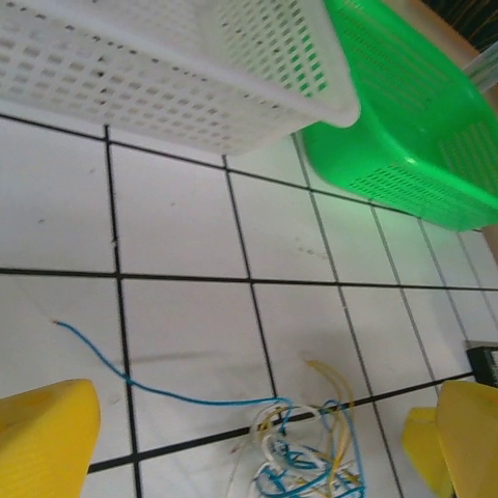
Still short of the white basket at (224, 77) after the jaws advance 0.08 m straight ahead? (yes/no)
yes

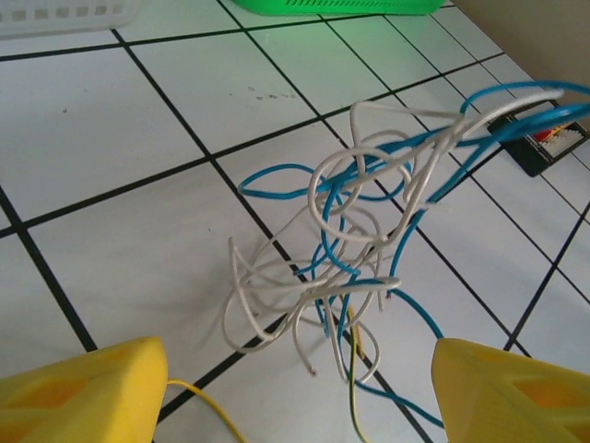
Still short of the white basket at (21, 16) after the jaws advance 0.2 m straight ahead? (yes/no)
no

